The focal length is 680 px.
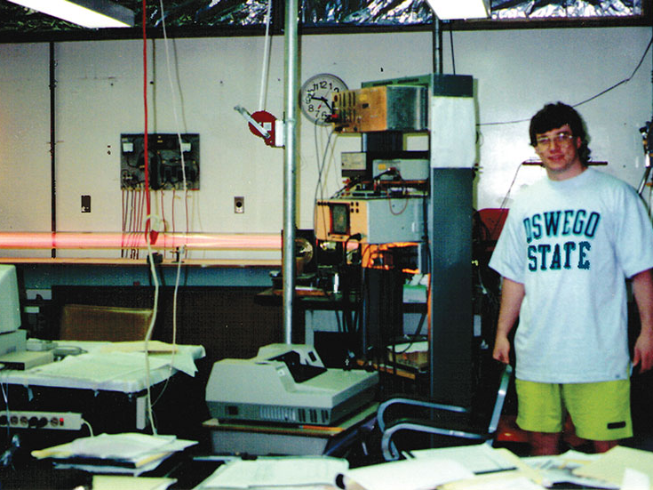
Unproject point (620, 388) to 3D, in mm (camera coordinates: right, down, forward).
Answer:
(998, 486, 2292)

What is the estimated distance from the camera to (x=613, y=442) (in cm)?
236

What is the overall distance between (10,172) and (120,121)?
1098mm

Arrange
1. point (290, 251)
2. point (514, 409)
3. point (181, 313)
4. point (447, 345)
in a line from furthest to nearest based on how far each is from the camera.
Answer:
point (181, 313) > point (514, 409) > point (290, 251) > point (447, 345)

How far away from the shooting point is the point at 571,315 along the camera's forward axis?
7.57ft

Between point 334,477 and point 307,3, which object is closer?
point 334,477

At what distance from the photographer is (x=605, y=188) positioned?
232cm

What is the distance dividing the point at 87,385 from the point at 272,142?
4.95 feet

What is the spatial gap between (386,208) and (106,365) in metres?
1.34

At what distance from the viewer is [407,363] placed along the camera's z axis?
3.44 meters

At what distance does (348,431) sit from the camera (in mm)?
2431

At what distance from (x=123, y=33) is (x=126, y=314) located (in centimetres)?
317

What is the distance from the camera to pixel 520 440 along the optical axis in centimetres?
375

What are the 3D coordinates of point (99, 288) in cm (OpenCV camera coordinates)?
(-181, 35, 544)

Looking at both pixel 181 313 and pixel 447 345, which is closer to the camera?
pixel 447 345

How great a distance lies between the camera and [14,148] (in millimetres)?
5948

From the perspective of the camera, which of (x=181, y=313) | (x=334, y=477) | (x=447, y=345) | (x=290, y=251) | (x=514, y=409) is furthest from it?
(x=181, y=313)

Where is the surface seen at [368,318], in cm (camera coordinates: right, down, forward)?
(25, 43, 399)

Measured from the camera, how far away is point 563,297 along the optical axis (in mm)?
2318

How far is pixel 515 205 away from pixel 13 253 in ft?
15.7

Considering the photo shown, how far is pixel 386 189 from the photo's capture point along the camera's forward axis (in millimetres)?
3405

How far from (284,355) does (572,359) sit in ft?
3.52

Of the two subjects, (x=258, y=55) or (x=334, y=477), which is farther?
(x=258, y=55)
